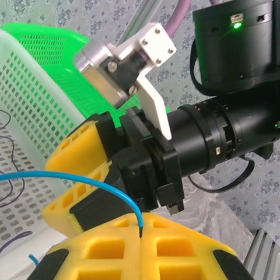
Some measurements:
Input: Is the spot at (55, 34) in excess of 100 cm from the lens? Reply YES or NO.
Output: NO.
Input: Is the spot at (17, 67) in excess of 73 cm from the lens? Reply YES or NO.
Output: NO.
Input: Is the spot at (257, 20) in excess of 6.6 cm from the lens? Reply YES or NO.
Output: YES.
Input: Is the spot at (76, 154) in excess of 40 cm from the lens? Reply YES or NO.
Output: NO.
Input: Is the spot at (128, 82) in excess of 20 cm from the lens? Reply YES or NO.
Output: NO.
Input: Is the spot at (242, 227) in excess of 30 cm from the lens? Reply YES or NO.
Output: YES.
